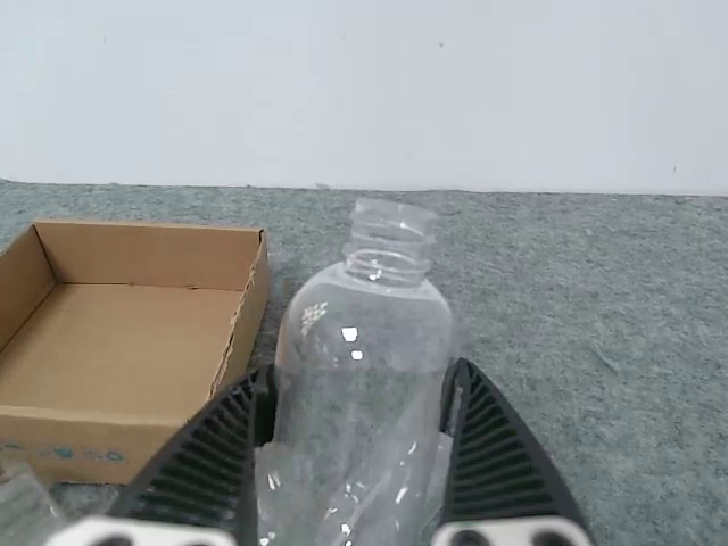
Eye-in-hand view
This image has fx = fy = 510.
Now find how far the bottle at column 364, row 342 is from pixel column 473, row 179. No need to be exact. 0.40 metres
Now find how far the box at column 245, row 300 is from pixel column 524, row 154. No need to be exact. 0.31 metres
Now find how far pixel column 548, row 367 is from pixel column 385, row 466. No need to be exact. 0.23 metres
Now find how far pixel column 524, row 406 is from pixel column 381, row 35. No need to be exact. 0.31 metres
Give me the range from the camera to the box at column 245, row 300. No need to be exact. 0.30 metres
how much deeper in the frame is pixel column 473, row 179 than the bottle at column 364, row 342
No need to be exact. 0.37 metres
What's the distance to pixel column 381, row 35 from the camera position? No need to be exact. 0.42 metres
